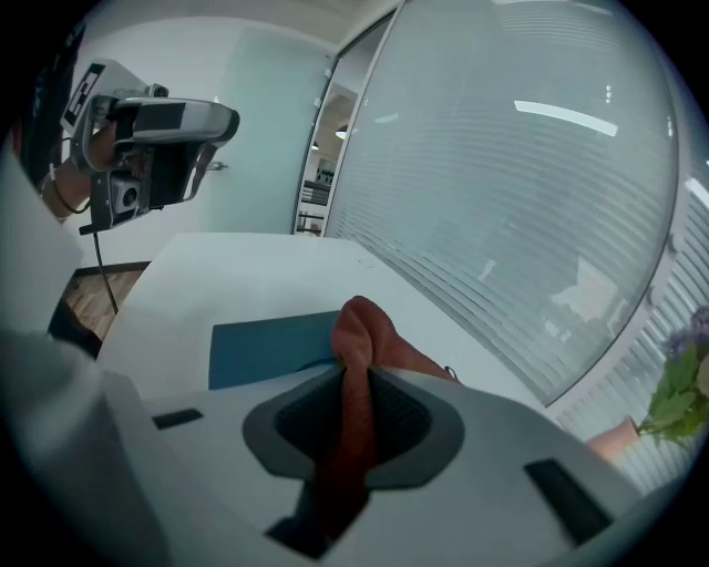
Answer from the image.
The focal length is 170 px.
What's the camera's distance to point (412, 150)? About 17.2 inches
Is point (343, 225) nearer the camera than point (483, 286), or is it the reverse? Point (483, 286)
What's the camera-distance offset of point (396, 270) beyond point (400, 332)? About 10.3 inches
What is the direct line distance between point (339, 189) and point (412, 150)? About 19.2 inches
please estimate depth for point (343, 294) About 13.3 inches
